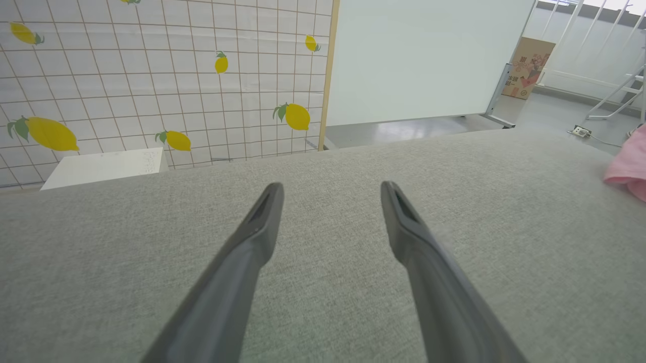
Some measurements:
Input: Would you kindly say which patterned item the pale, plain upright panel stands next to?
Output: The pale panel is next to the grid-patterned screen with lemons on it.
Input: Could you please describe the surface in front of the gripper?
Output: It is a broad, flat grey surface with a fabric-like texture.
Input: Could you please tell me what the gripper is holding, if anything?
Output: Nothing; it's empty.
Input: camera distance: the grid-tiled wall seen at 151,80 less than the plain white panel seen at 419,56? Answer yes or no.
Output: Yes
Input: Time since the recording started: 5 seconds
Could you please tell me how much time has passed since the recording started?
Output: 5 seconds have passed since the recording started.
